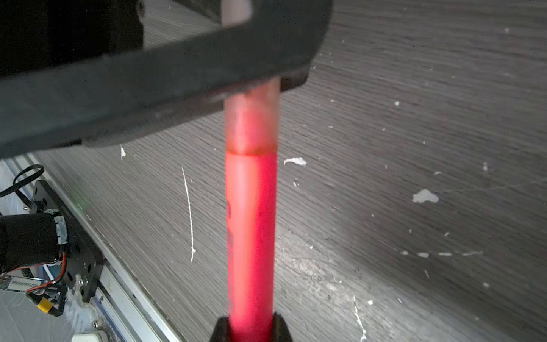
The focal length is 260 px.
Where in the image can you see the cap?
[251, 124]

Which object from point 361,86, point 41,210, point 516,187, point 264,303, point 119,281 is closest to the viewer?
point 264,303

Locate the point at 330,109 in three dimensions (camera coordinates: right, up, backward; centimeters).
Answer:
(3.5, 3.6, -16.6)

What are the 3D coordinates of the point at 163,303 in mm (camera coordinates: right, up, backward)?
(-106, -119, -230)

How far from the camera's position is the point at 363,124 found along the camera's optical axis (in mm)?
156

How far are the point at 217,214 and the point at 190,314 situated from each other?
0.089 meters

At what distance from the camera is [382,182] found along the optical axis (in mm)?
150

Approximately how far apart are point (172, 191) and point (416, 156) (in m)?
0.193

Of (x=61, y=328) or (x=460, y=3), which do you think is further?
(x=61, y=328)

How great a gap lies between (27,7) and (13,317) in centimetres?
60.8

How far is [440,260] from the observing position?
0.446 ft

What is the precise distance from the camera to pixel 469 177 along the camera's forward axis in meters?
0.133

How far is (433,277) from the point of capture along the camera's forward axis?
0.448 ft

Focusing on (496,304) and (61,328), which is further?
(61,328)

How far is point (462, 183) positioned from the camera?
0.439 ft

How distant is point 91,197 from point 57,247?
0.076 m

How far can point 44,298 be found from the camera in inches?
10.90

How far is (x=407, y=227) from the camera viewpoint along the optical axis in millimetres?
143
